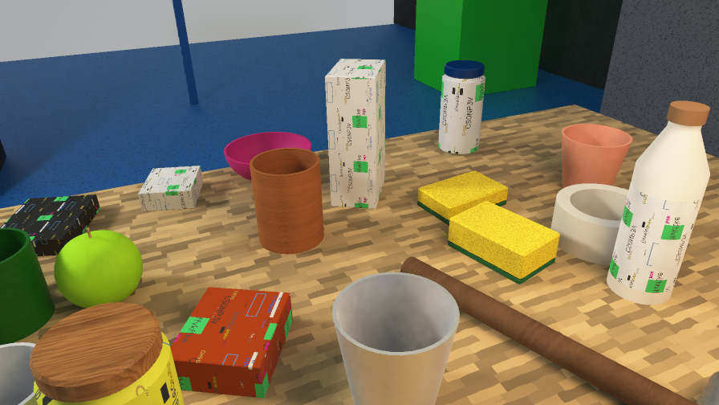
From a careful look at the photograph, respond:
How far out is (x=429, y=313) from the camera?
0.409 meters

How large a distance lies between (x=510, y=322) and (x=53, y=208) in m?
0.570

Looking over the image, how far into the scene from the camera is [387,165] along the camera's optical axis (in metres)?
0.824

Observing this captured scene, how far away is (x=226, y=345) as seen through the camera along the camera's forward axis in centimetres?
42.9

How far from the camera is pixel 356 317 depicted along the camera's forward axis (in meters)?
0.410

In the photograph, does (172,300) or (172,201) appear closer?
(172,300)

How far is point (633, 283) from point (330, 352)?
0.992 feet

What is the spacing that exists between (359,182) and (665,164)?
1.147 ft

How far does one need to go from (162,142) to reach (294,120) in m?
0.685

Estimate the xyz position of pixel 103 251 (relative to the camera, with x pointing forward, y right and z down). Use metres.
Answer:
(0.496, -0.242, 0.047)

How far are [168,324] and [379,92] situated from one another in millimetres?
360

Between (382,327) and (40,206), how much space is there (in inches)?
19.85

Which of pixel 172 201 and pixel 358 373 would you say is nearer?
pixel 358 373

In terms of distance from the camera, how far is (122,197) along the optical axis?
2.436ft

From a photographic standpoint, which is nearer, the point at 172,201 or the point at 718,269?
the point at 718,269

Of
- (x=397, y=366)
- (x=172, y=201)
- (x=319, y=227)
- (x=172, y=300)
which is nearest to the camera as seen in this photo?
(x=397, y=366)

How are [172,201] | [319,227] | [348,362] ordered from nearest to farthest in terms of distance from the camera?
[348,362] → [319,227] → [172,201]

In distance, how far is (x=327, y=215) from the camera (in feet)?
2.248

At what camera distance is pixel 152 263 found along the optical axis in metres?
0.596

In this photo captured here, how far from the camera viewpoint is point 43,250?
1.996ft

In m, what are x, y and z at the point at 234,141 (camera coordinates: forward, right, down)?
(0.801, -0.190, -0.092)

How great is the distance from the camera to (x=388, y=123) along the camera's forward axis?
277.2 centimetres

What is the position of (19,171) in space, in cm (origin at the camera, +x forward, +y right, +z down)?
(230.6, -149.3, -13.6)
